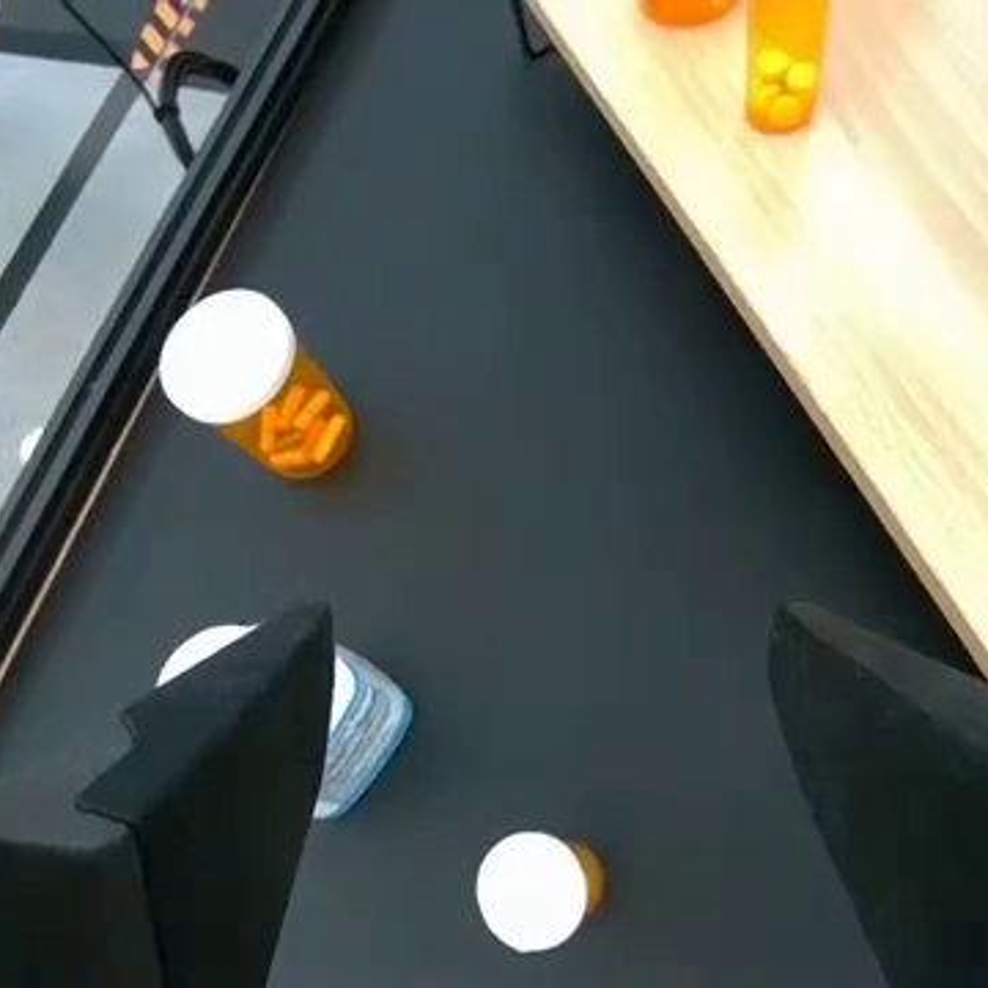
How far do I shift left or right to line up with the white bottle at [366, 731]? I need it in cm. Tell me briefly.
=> 4.0 cm left, more or less.
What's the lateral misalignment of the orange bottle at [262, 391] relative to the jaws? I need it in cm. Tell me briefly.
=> Approximately 7.5 cm left.
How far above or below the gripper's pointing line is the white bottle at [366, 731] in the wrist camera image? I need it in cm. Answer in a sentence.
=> Go 9.9 cm down.
